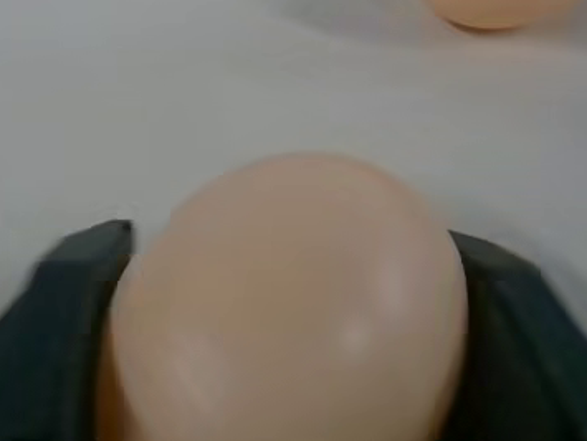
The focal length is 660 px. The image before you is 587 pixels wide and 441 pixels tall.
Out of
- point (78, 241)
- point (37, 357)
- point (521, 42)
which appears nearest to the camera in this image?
point (37, 357)

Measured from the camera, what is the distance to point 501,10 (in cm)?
15.0

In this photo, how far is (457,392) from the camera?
0.080 meters

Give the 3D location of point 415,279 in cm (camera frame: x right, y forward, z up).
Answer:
(1.3, 7.5, -0.7)

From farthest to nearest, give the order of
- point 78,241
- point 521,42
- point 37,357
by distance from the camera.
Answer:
point 521,42
point 78,241
point 37,357

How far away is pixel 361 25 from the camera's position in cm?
16.8

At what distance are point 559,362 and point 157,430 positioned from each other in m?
0.041

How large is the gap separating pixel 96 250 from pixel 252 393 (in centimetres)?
3.0

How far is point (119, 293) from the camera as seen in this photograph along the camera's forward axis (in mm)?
77

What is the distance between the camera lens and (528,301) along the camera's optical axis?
0.077 m

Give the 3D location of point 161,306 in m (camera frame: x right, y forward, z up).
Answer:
(-0.015, 0.072, -0.010)

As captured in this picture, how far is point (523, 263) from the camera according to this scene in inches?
3.40

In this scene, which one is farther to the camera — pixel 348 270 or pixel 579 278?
pixel 579 278

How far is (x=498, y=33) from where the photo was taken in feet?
0.540

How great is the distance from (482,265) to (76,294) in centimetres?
4.9

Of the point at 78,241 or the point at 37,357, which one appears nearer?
the point at 37,357

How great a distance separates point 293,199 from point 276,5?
0.110 meters

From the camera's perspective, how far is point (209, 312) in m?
0.070

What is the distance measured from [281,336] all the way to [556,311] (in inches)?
1.25

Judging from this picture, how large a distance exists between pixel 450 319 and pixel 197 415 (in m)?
0.031

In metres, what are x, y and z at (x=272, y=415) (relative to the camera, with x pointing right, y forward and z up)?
(-0.002, 0.066, -0.020)

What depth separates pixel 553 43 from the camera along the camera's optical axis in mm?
161

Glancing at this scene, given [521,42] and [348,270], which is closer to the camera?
[348,270]
